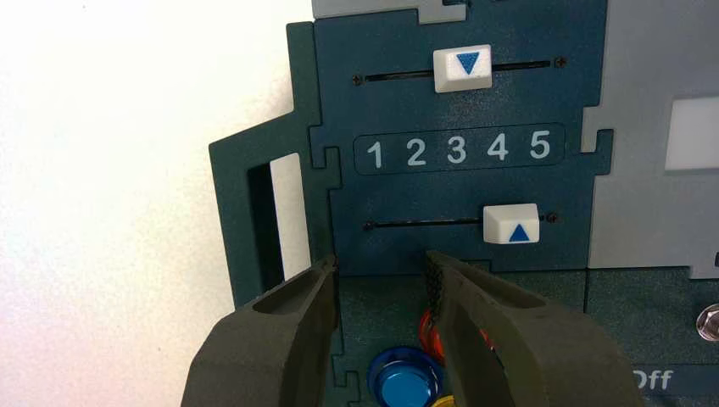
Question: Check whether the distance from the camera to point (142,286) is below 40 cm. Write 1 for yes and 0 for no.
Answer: 1

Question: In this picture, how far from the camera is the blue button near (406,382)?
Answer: Approximately 15.5 cm.

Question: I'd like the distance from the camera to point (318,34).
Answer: Point (318,34) sits about 13.2 cm away.

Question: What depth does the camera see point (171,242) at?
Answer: Approximately 25.5 cm.

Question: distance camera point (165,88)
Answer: Maybe 22.9 cm.

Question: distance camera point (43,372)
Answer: Roughly 29.6 cm.

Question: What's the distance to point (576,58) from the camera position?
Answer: Roughly 12.6 cm from the viewpoint.

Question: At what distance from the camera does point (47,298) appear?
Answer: Approximately 27.8 cm.

